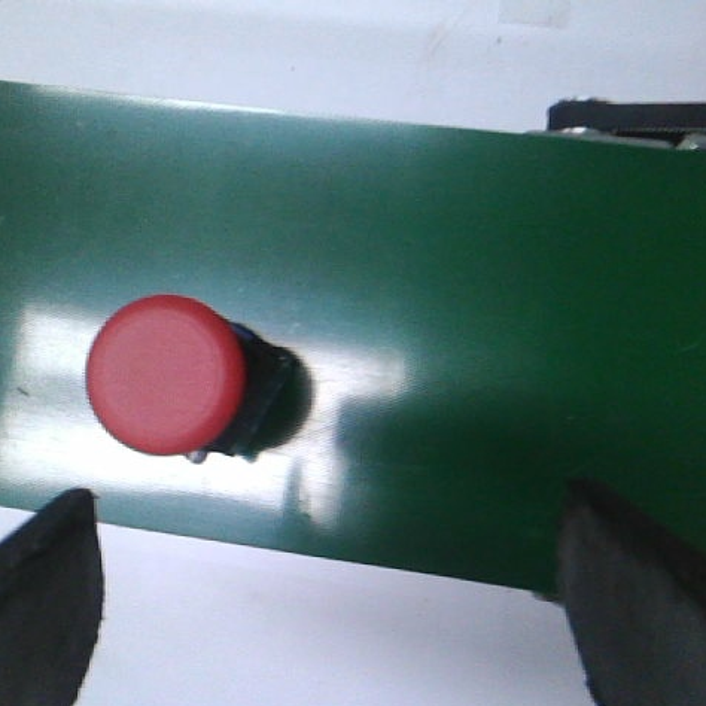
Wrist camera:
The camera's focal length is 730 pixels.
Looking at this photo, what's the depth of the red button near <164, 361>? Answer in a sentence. The range from the camera to the red button near <164, 361> is 14.6 cm.
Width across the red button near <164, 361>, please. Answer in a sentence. The width of the red button near <164, 361> is 3.2 cm.
